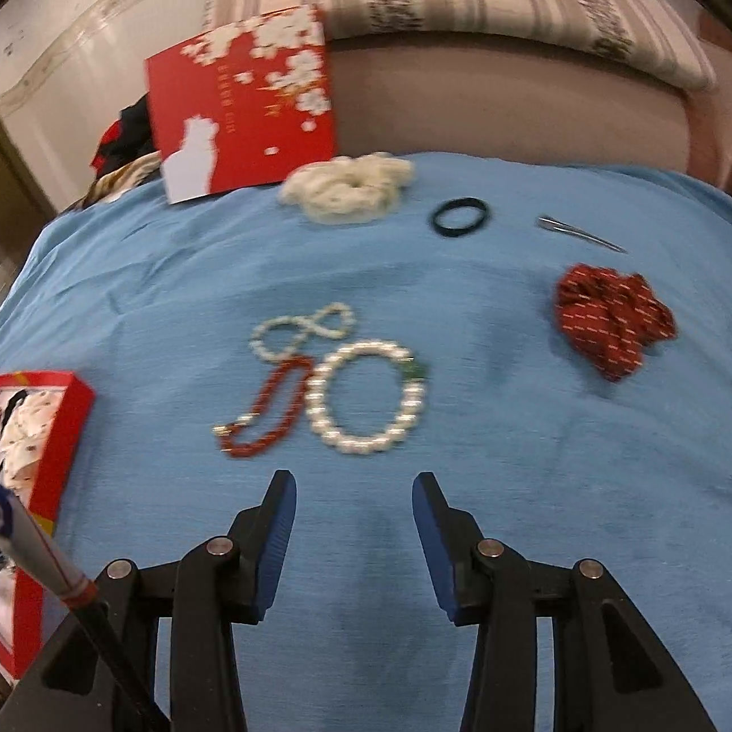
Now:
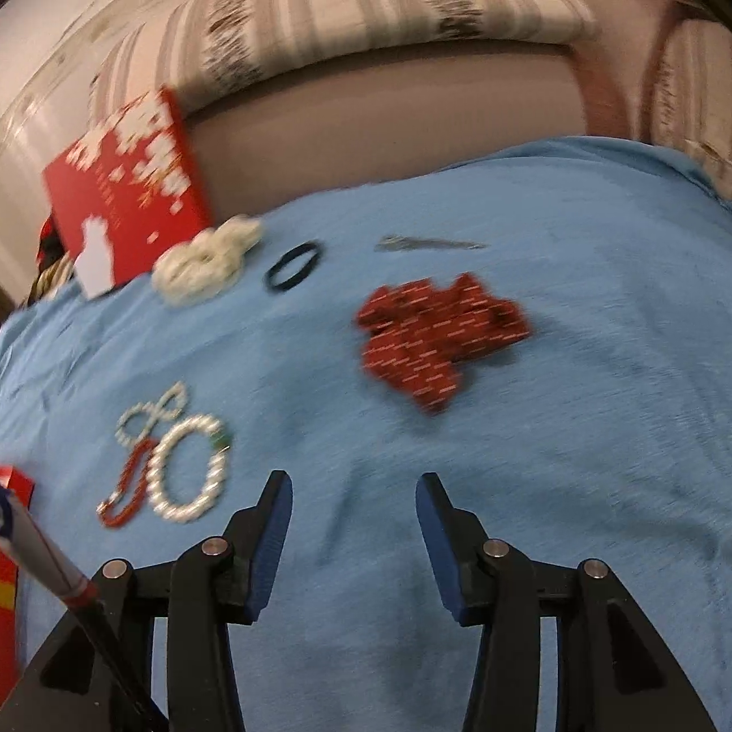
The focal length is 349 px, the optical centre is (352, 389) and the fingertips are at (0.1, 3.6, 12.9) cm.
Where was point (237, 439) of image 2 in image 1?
[434, 372]
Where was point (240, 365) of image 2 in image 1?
[424, 297]
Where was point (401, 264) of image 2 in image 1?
[565, 246]
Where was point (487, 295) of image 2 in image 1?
[652, 296]
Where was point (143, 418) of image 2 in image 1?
[292, 332]
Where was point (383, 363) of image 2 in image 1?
[592, 329]
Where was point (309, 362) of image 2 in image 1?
[503, 311]
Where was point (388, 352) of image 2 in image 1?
[596, 321]
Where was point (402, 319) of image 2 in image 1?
[606, 297]
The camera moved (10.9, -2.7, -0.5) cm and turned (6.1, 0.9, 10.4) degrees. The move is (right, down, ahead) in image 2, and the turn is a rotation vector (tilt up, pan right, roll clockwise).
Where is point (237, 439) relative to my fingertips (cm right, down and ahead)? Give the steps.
Match in image 1: (434, 372)
Lens distortion: small
With the camera's turn undone = (434, 372) rotated by (-6.1, -0.9, -10.4) degrees = (427, 395)
Shift in x = 427 - 237 = 190 px
Pixels from centre = 427 - 352 = 75 px
Depth = (focal length · move right - pixels from centre · move ahead) / shift = (349 · 10.9 - 75 · (-0.5)) / 190 = (3804.1 - (-37.5)) / 190 = 3841.6 / 190 = 20.2 cm
Right of the camera ≈ -7.0 cm
Down from the camera ≈ 3.0 cm
Offset = (right, down, depth) - fingertips = (-7.0, 3.0, 20.2) - (0.1, 3.6, 12.9) = (-7.1, -0.6, 7.3) cm
Between the fingers? no
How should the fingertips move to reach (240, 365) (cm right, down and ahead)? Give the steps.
Match in image 1: (424, 297)
Lens distortion: small
With the camera's turn undone = (424, 297) rotated by (-6.1, -0.9, -10.4) degrees = (403, 325)
Shift in x = 403 - 240 = 163 px
Pixels from centre = 403 - 352 = 51 px
Depth = (focal length · move right - pixels from centre · move ahead) / shift = (349 · 10.9 - 51 · (-0.5)) / 163 = (3804.1 - (-25.5)) / 163 = 3829.6 / 163 = 23.5 cm
Right of the camera ≈ -7.9 cm
Down from the camera ≈ -1.7 cm
Offset = (right, down, depth) - fingertips = (-7.9, -1.7, 23.5) - (0.1, 3.6, 12.9) = (-8.0, -5.3, 10.6) cm
Between the fingers? no
